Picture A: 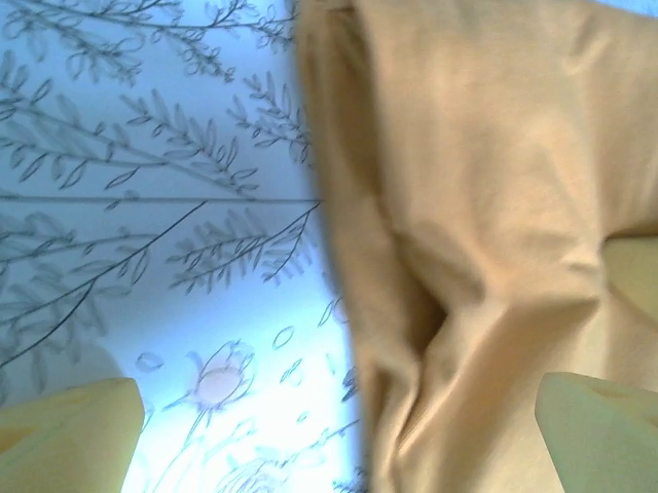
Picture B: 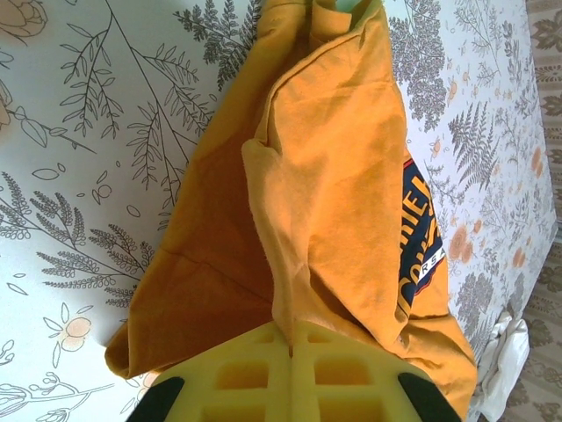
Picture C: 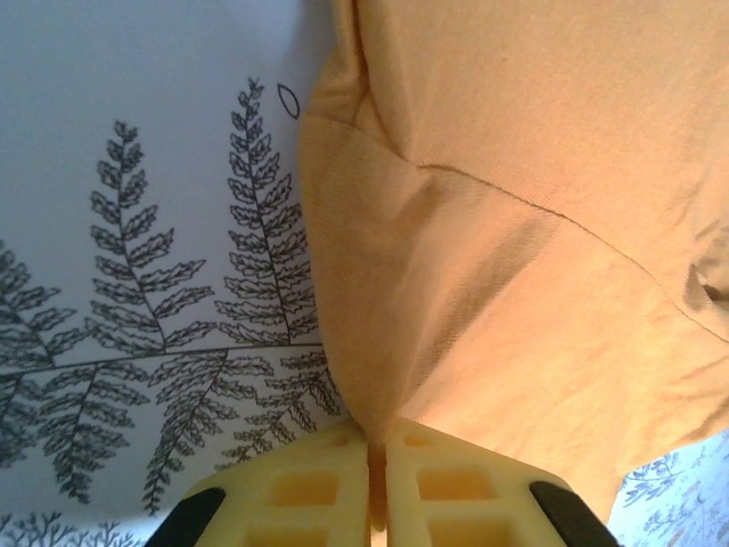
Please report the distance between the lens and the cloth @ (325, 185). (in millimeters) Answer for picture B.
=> 221mm
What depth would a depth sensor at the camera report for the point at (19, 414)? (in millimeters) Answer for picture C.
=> 63mm
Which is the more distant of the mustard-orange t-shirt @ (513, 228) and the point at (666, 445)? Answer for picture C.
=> The point at (666, 445)
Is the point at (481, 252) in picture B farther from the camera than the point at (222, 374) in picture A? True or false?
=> True
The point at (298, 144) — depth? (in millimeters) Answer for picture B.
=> 193mm
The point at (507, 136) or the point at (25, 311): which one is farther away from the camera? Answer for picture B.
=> The point at (507, 136)
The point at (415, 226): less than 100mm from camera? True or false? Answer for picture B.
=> False
